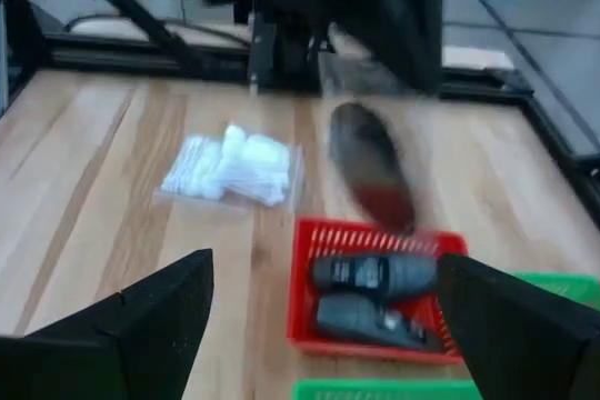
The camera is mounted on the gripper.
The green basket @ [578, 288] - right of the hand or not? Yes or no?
Yes.
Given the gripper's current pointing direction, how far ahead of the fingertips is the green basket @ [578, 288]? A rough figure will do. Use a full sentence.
For the fingertips to be even with the green basket @ [578, 288], the arm must advance 0.17 meters.
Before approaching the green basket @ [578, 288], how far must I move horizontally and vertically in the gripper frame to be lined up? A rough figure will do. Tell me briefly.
The gripper should go 0.24 meters right and 0.12 meters down.
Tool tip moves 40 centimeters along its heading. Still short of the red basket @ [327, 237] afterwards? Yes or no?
No.
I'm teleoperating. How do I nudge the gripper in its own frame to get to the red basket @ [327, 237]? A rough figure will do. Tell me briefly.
It's 0.02 meters right, 0.09 meters down and 0.20 meters forward.
